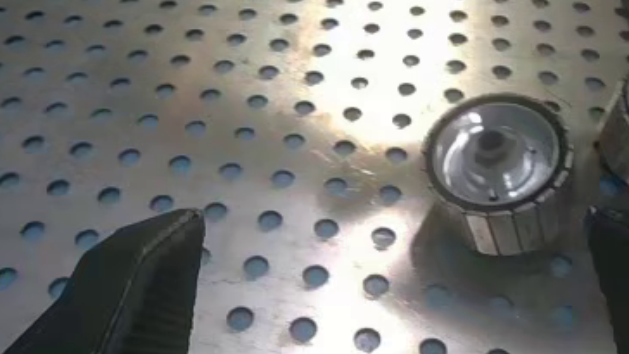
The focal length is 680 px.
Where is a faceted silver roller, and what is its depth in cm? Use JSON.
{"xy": [498, 154], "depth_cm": 16.6}
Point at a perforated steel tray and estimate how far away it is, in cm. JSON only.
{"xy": [56, 30], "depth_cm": 23.8}
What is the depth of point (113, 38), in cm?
23.5
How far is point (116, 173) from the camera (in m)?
0.193
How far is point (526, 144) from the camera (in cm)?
16.6
